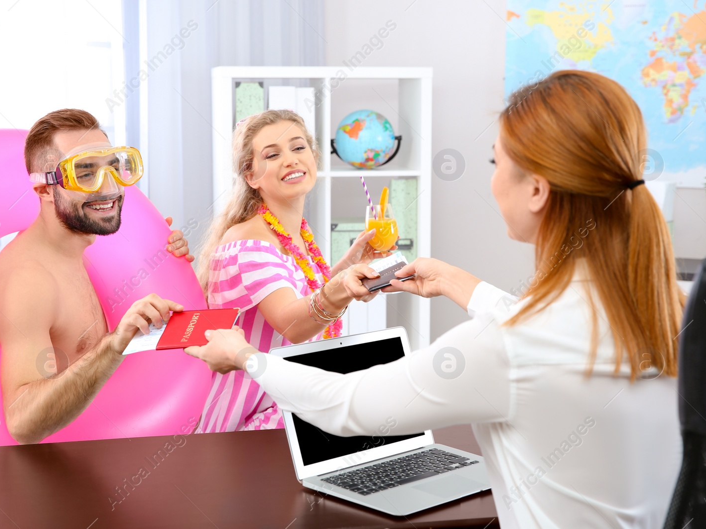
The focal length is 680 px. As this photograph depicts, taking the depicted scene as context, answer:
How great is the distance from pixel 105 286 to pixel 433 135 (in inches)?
85.0

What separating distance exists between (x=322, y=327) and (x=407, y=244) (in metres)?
1.48

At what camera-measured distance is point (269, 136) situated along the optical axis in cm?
189

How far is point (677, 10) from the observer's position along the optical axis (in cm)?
304

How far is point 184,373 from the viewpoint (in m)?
1.68

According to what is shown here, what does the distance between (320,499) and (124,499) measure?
0.32m

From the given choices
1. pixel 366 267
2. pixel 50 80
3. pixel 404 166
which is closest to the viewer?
pixel 366 267

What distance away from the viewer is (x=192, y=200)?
3.11 m

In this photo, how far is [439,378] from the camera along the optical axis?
0.86 metres

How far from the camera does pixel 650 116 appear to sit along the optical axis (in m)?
3.08

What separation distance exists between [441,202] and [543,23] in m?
1.00

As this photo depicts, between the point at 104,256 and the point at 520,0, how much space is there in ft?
8.23

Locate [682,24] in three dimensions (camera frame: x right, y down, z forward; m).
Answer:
(1.48, -1.08, 3.03)

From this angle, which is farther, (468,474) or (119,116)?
(119,116)

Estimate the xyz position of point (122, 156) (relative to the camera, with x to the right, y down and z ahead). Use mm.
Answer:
(-548, -256, 1607)

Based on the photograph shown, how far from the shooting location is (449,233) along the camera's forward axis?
11.7 ft

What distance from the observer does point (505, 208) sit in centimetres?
96

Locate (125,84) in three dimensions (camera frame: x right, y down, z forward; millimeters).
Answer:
(-974, -772, 2894)

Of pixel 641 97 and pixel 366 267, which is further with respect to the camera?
pixel 641 97

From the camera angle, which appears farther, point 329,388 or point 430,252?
point 430,252

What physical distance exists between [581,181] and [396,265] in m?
0.68

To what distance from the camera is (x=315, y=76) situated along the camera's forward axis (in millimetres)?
2945

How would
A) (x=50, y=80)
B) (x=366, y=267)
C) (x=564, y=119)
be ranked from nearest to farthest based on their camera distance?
(x=564, y=119)
(x=366, y=267)
(x=50, y=80)
